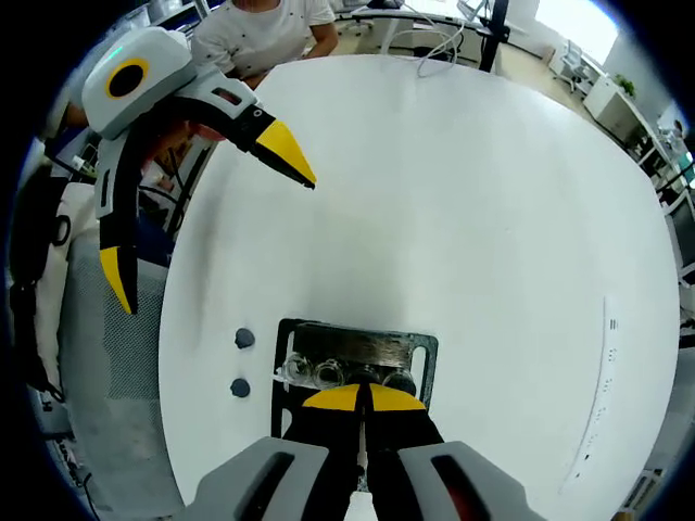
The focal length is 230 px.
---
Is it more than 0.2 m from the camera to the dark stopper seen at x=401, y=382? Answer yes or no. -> No.
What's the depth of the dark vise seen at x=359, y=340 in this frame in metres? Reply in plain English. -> Depth: 0.149 m.
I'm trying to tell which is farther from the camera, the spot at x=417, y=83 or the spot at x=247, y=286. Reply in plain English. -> I think the spot at x=417, y=83.
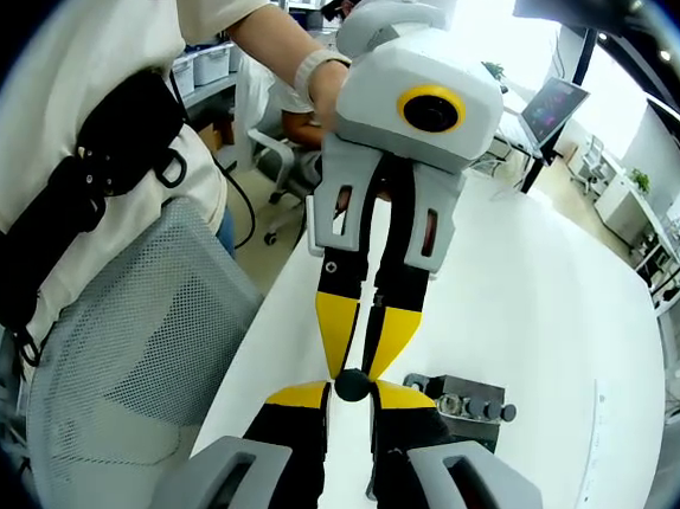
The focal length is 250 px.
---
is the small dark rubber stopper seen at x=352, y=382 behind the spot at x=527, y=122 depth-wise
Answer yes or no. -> No.
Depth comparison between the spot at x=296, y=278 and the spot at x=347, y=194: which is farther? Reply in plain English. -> The spot at x=296, y=278 is the more distant one.
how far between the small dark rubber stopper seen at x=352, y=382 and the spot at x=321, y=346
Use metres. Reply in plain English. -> roughly 0.159 m
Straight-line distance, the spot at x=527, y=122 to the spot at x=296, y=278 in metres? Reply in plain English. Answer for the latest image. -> Around 0.821 m.
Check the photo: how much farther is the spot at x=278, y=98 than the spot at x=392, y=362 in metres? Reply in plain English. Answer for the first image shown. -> Approximately 0.142 m.
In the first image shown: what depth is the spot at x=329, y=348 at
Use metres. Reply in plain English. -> Estimated at 0.148 m.
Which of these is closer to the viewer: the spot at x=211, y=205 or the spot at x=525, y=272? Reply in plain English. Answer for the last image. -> Looks like the spot at x=211, y=205.
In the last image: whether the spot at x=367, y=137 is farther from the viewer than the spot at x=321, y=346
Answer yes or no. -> No.
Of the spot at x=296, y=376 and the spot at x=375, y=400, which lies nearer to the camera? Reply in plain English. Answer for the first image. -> the spot at x=375, y=400
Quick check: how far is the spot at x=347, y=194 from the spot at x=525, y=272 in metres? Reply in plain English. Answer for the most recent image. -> Just about 0.396 m.
